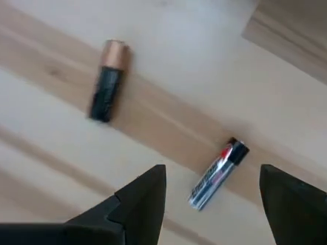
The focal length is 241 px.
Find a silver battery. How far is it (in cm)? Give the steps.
Pixel: (217, 176)
Edges: (192, 206), (242, 142)
Size in pixels = sqrt((242 - 192)**2 + (206 - 142)**2) = 81 px
Real size ~ 5.0 cm
Distance from the camera = focal length * real size / size in pixels = 241 * 5.0 / 81 = 14.9 cm
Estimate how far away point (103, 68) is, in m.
0.135
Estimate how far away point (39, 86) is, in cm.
15.2
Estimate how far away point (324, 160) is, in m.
0.155
